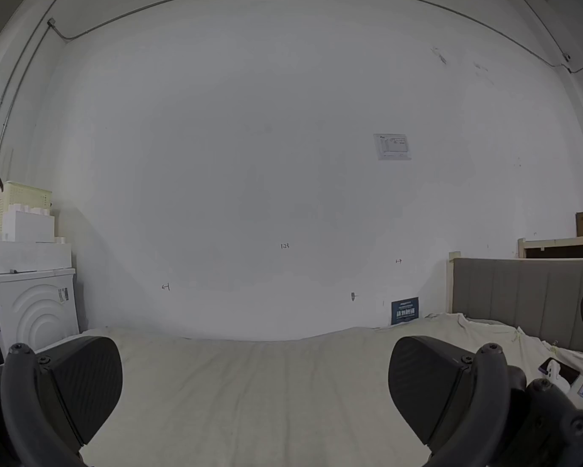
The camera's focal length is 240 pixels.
Seen from the camera, point column 364, row 391 lies at a depth of 60.5 cm.
Straight-line distance, point column 292, row 400 to point column 256, row 318: 60.2 cm.
The distance from the camera to point column 256, row 318 is 115.5 cm.
Point column 217, row 82 appears at a camera distance of 122.2 cm.
